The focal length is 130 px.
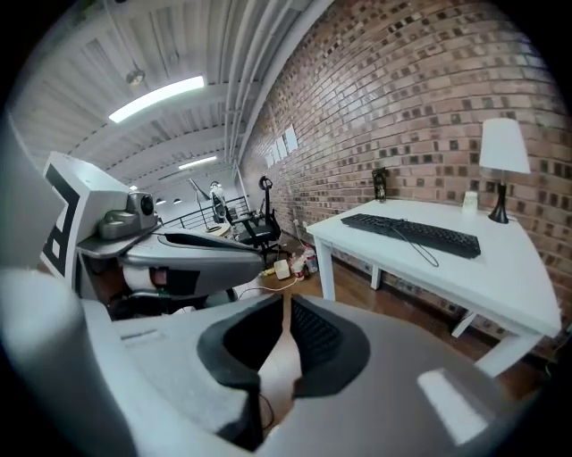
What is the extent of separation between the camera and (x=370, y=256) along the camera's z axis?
0.327 meters

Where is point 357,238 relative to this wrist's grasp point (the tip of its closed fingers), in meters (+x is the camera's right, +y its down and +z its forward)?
(0.235, -0.016, 0.293)

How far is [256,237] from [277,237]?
0.978ft

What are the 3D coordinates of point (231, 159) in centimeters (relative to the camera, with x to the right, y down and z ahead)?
(-215.5, -264.1, 470.7)

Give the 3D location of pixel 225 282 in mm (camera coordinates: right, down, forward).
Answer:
(-43, 39, 87)

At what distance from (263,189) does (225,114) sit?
1.973 metres

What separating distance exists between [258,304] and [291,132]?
1.795 m

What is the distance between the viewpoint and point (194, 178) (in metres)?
4.283

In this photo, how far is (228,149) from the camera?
3.962 metres

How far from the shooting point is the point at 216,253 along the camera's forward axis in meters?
0.085

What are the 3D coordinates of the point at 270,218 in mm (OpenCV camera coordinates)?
(-203, -111, 1683)

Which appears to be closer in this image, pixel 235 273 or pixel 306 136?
pixel 235 273

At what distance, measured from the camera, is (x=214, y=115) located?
2.447m

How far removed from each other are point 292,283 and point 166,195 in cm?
540.2

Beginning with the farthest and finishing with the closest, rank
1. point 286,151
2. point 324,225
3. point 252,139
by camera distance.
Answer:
point 252,139 → point 286,151 → point 324,225

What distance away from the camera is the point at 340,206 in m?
1.171

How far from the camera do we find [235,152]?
4.528 meters

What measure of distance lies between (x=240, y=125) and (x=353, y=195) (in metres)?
3.591

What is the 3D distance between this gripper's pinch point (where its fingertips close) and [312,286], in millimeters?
1310

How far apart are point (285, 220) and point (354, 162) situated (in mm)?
1805

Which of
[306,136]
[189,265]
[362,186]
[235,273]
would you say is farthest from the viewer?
[306,136]

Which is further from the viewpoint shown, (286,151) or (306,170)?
(286,151)

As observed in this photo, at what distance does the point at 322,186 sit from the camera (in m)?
1.314

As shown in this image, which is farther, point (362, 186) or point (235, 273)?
point (362, 186)

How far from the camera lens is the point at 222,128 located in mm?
3012

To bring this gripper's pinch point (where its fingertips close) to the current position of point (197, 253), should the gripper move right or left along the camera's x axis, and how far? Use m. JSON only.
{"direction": "left", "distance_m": 0.050}

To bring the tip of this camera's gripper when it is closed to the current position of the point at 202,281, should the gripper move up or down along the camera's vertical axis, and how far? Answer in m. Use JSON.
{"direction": "up", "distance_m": 0.018}
